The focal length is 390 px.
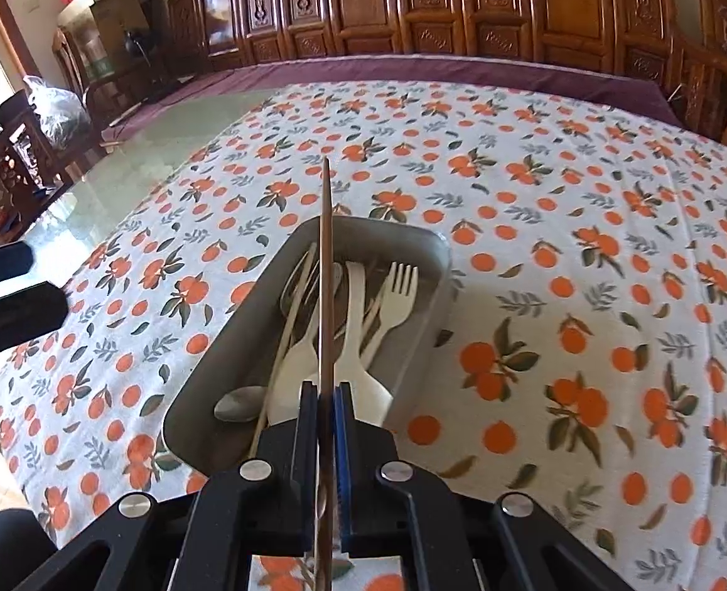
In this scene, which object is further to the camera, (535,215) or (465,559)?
(535,215)

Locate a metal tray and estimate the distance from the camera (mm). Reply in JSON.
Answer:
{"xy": [430, 245], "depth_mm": 273}

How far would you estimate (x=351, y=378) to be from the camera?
237 mm

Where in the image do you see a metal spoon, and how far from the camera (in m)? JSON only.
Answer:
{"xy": [238, 401], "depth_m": 0.245}

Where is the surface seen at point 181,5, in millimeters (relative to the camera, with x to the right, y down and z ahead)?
(-842, -1430, 1336)

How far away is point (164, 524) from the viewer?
6.2cm

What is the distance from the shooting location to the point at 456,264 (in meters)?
0.319

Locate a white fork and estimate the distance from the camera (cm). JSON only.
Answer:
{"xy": [400, 286], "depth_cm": 29.1}

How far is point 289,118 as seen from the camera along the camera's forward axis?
23.22 inches

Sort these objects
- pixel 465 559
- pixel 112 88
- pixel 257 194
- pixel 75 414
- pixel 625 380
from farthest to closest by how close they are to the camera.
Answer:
pixel 112 88
pixel 257 194
pixel 75 414
pixel 625 380
pixel 465 559

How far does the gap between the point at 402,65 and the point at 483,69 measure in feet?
0.802

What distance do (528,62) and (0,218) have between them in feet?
6.183

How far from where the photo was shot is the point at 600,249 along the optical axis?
0.303 meters

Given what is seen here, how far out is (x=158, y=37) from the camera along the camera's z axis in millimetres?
1428

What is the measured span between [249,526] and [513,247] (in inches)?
12.26

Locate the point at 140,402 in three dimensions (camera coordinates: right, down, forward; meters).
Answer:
(-0.183, 0.089, 0.273)

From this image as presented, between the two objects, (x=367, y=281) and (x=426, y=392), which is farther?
(x=367, y=281)

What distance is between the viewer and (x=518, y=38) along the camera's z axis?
938 millimetres

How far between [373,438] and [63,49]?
2218mm

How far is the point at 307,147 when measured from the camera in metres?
0.501

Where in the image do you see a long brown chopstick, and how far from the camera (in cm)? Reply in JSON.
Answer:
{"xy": [325, 253], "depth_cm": 15.5}
